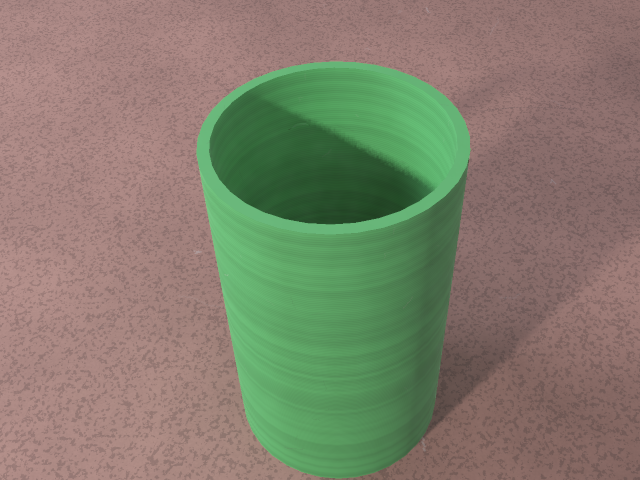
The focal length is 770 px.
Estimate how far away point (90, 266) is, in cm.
30.6
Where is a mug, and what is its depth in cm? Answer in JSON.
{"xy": [336, 289], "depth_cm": 17.5}
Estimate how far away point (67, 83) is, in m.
0.396
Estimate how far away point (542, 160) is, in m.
0.342
